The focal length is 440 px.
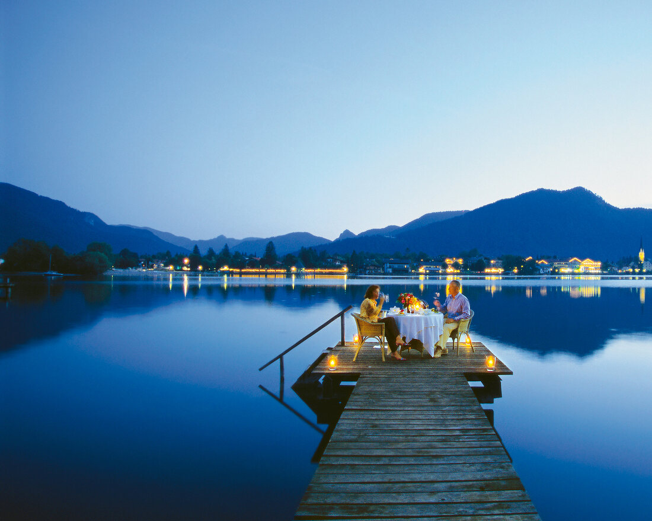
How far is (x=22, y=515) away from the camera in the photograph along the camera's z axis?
5.91 metres

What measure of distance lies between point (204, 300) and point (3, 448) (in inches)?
1527

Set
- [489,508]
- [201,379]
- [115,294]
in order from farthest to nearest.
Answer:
[115,294] → [201,379] → [489,508]

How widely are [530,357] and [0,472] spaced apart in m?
17.3

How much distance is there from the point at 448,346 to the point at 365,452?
318 inches

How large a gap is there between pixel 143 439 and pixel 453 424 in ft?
20.4

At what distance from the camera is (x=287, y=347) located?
19922mm

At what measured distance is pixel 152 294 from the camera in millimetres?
55125

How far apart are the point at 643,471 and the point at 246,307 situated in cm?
3402

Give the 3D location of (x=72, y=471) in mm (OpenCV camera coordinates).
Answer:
(-4198, 3488, 7207)

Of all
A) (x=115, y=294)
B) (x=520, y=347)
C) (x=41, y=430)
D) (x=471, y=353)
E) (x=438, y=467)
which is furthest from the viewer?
(x=115, y=294)

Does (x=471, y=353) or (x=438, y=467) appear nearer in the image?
(x=438, y=467)

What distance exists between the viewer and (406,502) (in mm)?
4086

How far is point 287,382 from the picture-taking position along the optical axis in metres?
13.7

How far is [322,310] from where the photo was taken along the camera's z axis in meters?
36.5

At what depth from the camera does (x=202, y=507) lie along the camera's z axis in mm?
6219

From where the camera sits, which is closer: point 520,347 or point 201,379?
point 201,379

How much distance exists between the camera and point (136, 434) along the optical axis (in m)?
9.05

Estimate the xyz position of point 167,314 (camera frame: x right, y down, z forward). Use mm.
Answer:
(-12205, 4152, 33562)

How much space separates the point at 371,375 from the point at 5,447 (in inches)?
284

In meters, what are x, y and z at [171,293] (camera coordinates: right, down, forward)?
(-20.71, 4.37, 58.47)

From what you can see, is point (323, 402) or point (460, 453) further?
point (323, 402)

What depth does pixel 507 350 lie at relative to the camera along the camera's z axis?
19.1 m
